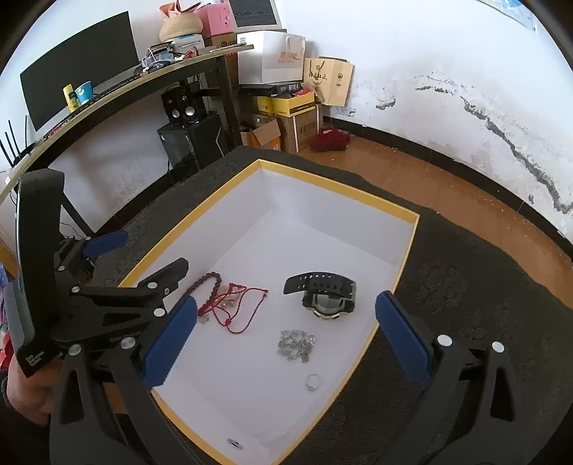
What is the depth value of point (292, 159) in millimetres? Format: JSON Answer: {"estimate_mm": 522}
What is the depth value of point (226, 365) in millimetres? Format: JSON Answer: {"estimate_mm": 229}
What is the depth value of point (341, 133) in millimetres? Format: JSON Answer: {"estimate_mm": 1325}
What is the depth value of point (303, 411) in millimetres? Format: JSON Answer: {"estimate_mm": 187}
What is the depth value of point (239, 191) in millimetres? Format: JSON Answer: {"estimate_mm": 309}
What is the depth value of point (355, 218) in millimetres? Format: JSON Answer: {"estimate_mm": 281}
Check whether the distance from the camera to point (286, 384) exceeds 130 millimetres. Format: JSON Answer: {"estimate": true}
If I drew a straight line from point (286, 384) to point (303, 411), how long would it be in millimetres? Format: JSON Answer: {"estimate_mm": 40}
